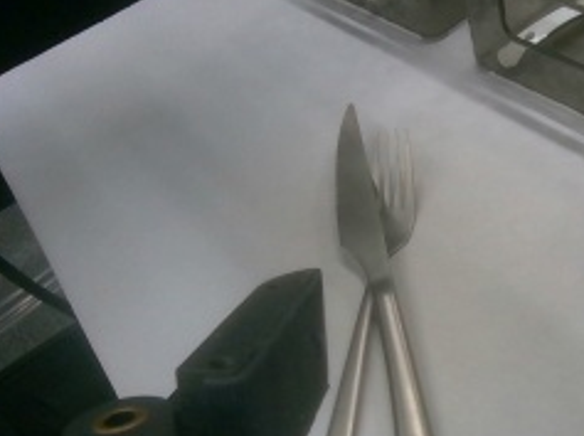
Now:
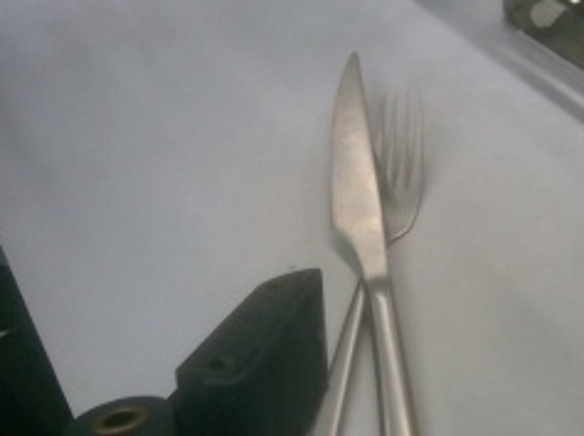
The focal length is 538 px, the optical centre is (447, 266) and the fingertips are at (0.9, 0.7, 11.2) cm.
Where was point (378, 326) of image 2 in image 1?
[385, 322]
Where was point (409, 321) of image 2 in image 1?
[412, 317]
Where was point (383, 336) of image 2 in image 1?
[389, 330]
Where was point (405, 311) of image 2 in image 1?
[408, 309]
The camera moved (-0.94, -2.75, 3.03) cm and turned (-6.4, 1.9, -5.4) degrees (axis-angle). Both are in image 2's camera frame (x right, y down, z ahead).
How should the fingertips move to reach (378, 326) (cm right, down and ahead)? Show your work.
Match in image 1: (385, 322)
Lens distortion: small
Without the rotation = (385, 322) rotated by (6.4, -1.9, 5.4) degrees = (365, 255)
Disparity in y = 255 - 326 = -71 px
Pixels from centre = 255 - 266 = -11 px
Depth = (focal length * move down - pixels from centre * move ahead) / disparity = (538 * (-2.75) - (-11) * 3.03) / (-71) = (-1479.5 - (-33.33)) / (-71) = -1446.17 / (-71) = 20.4 cm
Right of the camera = (x - centre x) * depth / focal length = (378 - 447) * 20.4 / 538 = -2.6 cm
Down from the camera = (y - centre y) * depth / focal length = (326 - 266) * 20.4 / 538 = 2.3 cm
Offset = (right, down, depth) - fingertips = (-2.6, 2.3, 20.4) - (0.9, 0.7, 11.2) = (-3.5, 1.6, 9.2) cm
Between the fingers? no
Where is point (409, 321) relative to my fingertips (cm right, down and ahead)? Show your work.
Match in image 1: (412, 317)
Lens distortion: small
Without the rotation = (412, 317) rotated by (6.4, -1.9, 5.4) degrees = (392, 253)
Disparity in y = 253 - 321 = -68 px
Pixels from centre = 253 - 266 = -13 px
Depth = (focal length * move down - pixels from centre * move ahead) / disparity = (538 * (-2.75) - (-13) * 3.03) / (-68) = (-1479.5 - (-39.39)) / (-68) = -1440.11 / (-68) = 21.2 cm
Right of the camera = (x - centre x) * depth / focal length = (409 - 447) * 21.2 / 538 = -1.5 cm
Down from the camera = (y - centre y) * depth / focal length = (321 - 266) * 21.2 / 538 = 2.2 cm
Offset = (right, down, depth) - fingertips = (-1.5, 2.2, 21.2) - (0.9, 0.7, 11.2) = (-2.4, 1.5, 10.0) cm
Between the fingers? no
